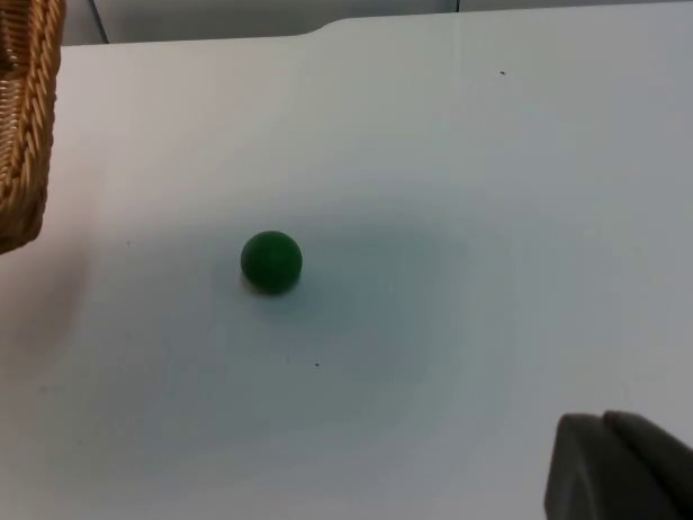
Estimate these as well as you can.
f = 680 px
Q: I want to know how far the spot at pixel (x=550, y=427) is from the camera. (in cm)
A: 41.6 centimetres
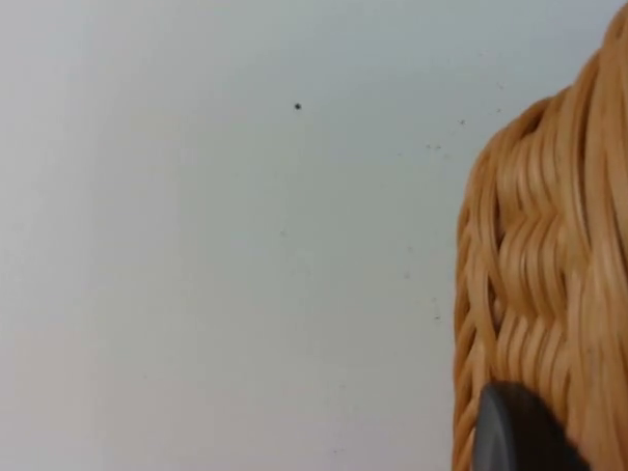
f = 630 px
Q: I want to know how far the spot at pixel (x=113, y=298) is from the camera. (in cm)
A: 23.7 centimetres
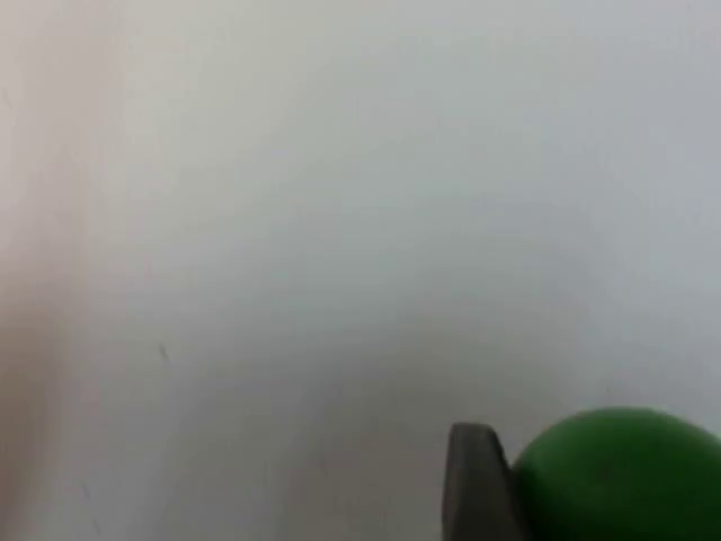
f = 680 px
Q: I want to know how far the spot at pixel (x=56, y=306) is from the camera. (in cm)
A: 20.4 centimetres
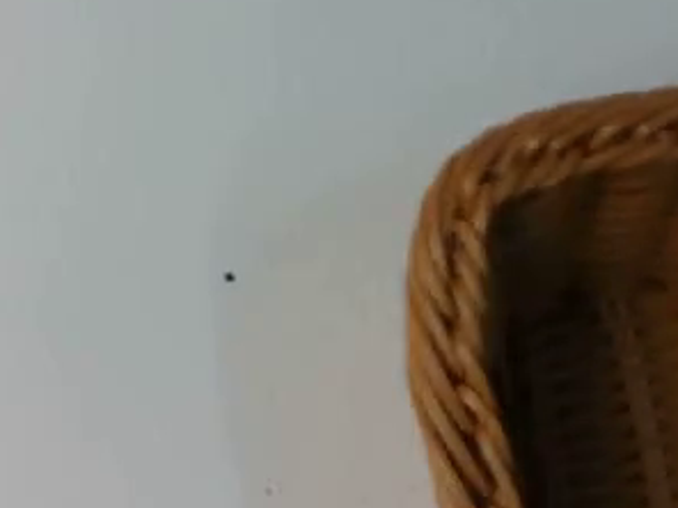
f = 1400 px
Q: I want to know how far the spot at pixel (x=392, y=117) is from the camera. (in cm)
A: 36.2 centimetres
